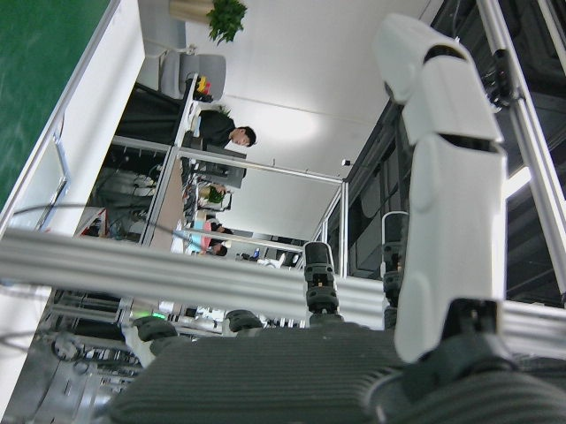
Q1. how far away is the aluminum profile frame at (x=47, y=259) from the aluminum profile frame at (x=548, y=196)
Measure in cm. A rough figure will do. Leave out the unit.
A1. 76

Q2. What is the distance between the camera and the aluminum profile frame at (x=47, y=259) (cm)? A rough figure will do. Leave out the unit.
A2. 48

